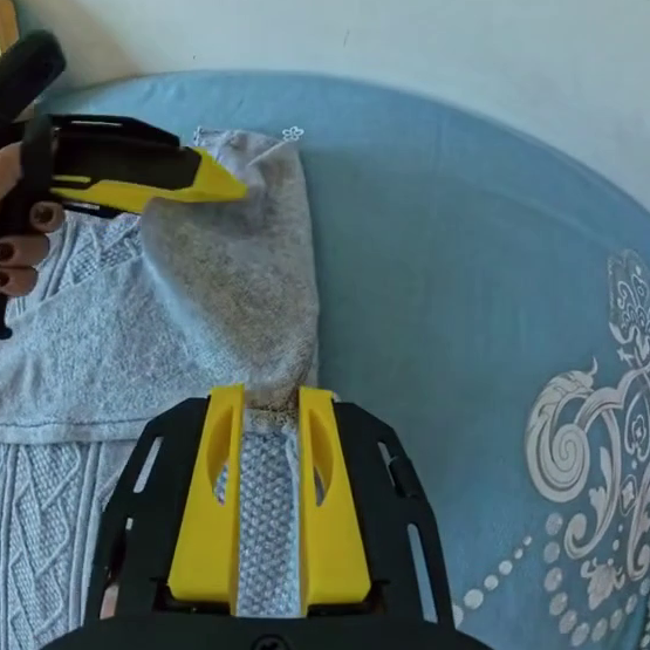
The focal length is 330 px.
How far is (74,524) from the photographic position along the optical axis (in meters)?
0.208

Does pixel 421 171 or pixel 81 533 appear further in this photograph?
pixel 421 171

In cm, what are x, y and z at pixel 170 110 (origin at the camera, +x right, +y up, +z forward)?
(-22.4, 35.5, 43.7)

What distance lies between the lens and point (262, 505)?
22.9 cm

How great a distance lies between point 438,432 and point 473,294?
0.132m

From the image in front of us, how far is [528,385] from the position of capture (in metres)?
0.266

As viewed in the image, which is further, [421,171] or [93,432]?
[421,171]

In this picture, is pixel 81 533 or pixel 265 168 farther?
pixel 265 168

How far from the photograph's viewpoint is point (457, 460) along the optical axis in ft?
0.801

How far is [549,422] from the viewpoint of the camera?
0.253 m

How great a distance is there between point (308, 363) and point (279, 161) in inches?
8.97

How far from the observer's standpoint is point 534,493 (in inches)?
9.05

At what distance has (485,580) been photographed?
0.203 metres

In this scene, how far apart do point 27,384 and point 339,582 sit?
0.378m

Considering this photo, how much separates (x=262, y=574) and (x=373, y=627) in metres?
0.229

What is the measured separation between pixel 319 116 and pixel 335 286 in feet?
0.846

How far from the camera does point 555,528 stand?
0.216 metres

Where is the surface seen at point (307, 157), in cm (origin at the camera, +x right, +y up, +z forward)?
(-1.5, 19.6, 36.6)

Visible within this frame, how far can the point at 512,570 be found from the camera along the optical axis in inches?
8.04

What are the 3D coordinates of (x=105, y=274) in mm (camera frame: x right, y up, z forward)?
(-227, 64, 301)

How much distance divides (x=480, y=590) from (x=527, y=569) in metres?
0.048
